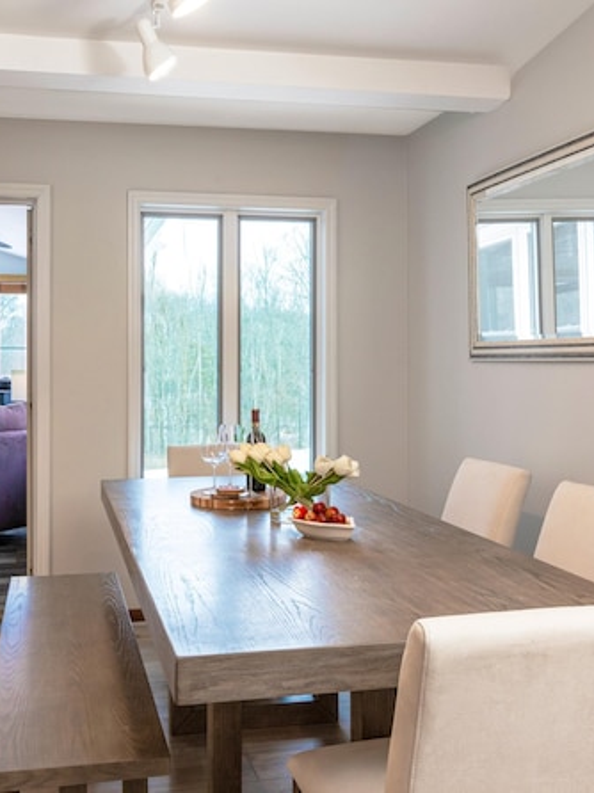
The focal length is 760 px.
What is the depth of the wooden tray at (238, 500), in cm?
252.3
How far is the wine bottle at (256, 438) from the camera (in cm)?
265.6
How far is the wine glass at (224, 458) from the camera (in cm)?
274.8
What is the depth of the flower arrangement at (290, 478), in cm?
224.6
